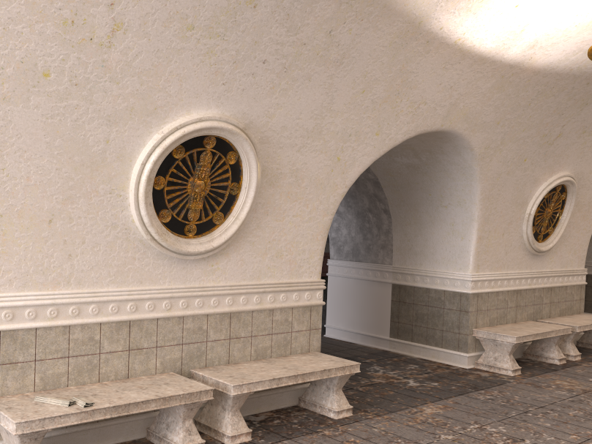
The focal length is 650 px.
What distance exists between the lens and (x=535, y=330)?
8575 mm

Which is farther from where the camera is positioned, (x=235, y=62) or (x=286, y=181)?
(x=286, y=181)

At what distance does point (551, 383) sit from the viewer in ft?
25.5

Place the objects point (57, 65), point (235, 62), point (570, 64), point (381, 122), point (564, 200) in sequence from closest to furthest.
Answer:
point (57, 65), point (235, 62), point (381, 122), point (570, 64), point (564, 200)

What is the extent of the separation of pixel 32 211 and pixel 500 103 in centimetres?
504

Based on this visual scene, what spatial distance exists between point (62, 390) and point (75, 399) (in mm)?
329

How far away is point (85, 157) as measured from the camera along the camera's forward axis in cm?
466

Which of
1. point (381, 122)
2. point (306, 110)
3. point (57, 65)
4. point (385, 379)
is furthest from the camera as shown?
point (385, 379)

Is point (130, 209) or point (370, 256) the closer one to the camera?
point (130, 209)

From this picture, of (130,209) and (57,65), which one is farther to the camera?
(130,209)

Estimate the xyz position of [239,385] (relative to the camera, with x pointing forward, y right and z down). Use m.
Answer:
(5.12, -0.45, 1.30)

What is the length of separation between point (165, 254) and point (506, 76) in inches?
158

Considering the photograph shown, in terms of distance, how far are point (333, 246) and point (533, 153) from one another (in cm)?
331

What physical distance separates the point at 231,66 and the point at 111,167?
1.19 metres

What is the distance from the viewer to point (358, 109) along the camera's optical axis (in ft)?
19.9

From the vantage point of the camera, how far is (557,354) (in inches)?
352

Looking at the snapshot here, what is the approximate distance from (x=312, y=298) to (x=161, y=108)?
8.44 feet

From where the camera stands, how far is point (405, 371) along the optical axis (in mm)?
8069

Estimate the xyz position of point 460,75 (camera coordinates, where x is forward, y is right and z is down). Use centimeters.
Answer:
(646, 162, -144)

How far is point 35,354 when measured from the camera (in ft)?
15.2

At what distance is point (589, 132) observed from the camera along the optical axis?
879 cm

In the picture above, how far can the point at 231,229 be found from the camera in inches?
221

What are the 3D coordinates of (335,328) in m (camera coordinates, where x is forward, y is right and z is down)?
(10.11, 0.62, 1.66)
